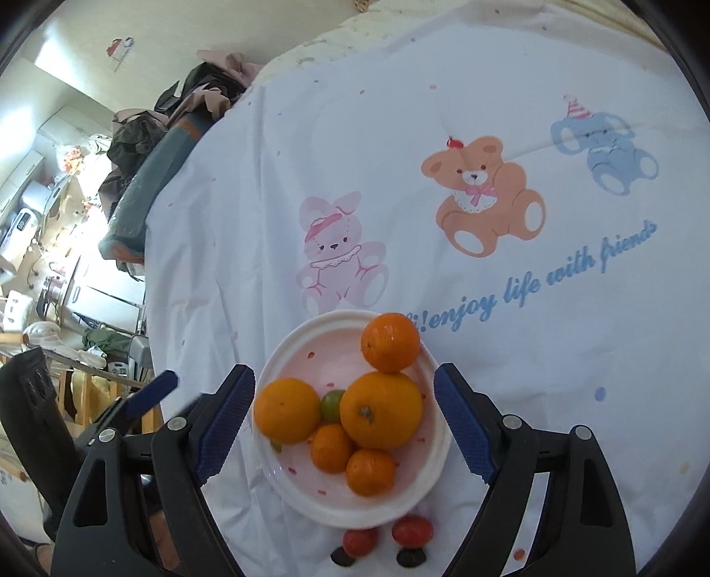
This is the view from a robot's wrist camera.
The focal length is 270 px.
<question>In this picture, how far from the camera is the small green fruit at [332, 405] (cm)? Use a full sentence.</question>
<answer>Relative to the camera, the small green fruit at [332, 405] sits at a depth of 22.0 cm.</answer>
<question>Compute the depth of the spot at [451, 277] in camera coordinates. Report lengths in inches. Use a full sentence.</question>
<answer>The spot at [451, 277] appears at a camera distance of 8.5 in.</answer>
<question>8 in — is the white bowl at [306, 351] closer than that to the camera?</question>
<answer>No.</answer>
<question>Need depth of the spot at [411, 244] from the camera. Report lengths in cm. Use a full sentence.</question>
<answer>The distance between the lens and the spot at [411, 244] is 24.8 cm.</answer>
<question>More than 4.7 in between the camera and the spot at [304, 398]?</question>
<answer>Yes.</answer>
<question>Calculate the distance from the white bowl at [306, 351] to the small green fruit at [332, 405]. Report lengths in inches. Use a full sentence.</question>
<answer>The Euclidean distance from the white bowl at [306, 351] to the small green fruit at [332, 405] measures 2.8 in.</answer>
